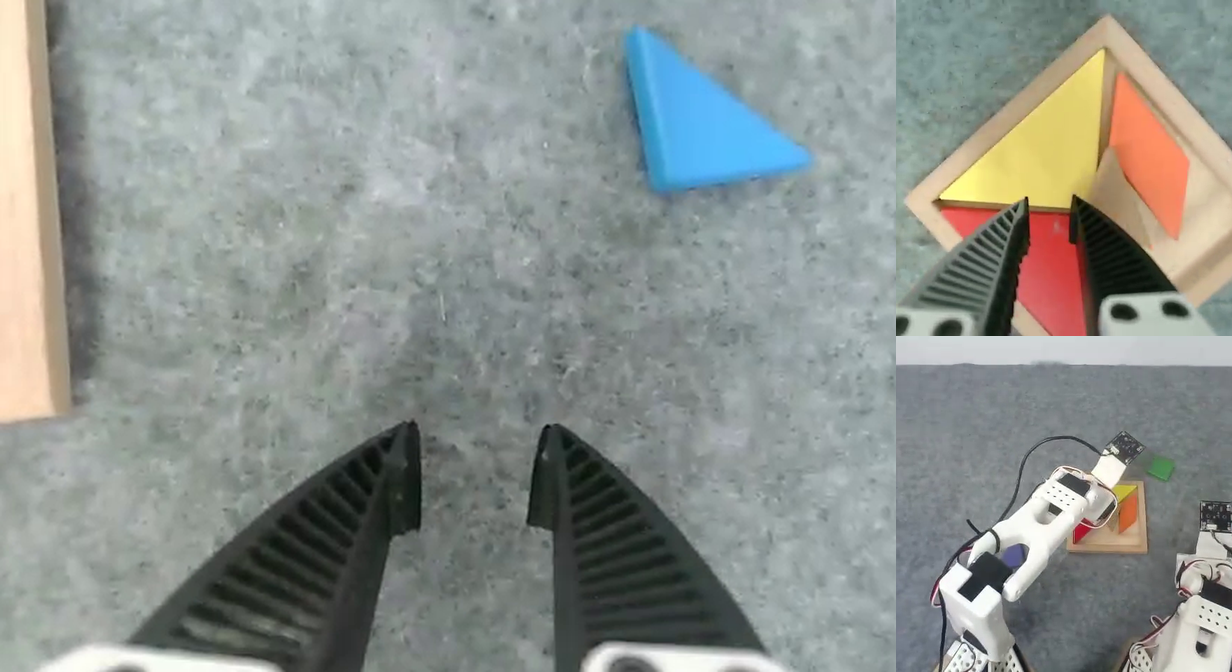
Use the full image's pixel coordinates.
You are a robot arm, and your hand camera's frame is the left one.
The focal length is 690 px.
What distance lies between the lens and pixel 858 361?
154 millimetres

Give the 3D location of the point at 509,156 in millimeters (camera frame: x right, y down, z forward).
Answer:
(13, -39, 147)

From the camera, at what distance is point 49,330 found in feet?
0.42

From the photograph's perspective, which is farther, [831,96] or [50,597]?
[831,96]

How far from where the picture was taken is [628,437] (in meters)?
0.15

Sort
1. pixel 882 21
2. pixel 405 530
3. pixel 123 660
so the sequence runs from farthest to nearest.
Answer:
pixel 882 21, pixel 405 530, pixel 123 660

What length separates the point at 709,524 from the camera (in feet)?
0.48

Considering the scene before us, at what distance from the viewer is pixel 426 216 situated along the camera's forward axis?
14.4cm

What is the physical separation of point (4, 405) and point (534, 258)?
0.10 m

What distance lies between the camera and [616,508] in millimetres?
106

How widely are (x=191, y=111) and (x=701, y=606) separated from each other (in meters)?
0.13

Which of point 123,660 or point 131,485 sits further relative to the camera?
point 131,485

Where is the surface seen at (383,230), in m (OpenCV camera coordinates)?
(-0.013, -0.022, 0.143)

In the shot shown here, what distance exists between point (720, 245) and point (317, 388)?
0.09m

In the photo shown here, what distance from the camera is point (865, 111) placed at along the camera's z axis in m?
0.16

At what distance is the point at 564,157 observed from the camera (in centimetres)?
14.9

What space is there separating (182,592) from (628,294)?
0.341 feet

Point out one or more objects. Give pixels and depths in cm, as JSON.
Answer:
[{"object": "blue triangle", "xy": [703, 121], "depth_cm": 14.5}]
